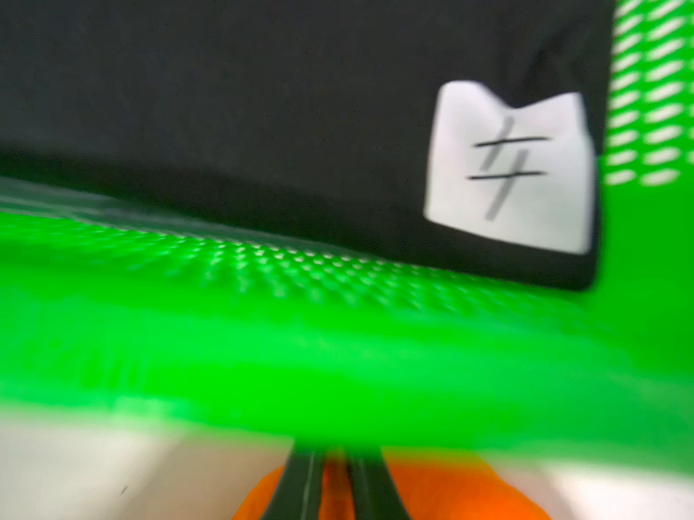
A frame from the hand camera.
Estimate the distance from the camera to the spot at (209, 109). Roughly is fine. Say it as you would aloud. Four inches
Estimate the distance from the camera to the spot at (404, 62). Roughly is fine. Say it as you would aloud. Four inches
Estimate the distance from the camera to the spot at (183, 32). Roughly is fine. Say it as you would aloud. Four inches
Estimate the distance from the camera to the spot at (42, 466). Roughly is fine. Say it as you would aloud. Five inches
Estimate the distance from the camera to the spot at (292, 458). Roughly is fine. Say it as you would aloud. Three inches
Estimate the distance from the camera to the spot at (130, 492). Roughly is fine. Say it as you would aloud. Five inches
Camera distance of the spot at (107, 84)? Roughly is fine. Say it as you would aloud. Four inches
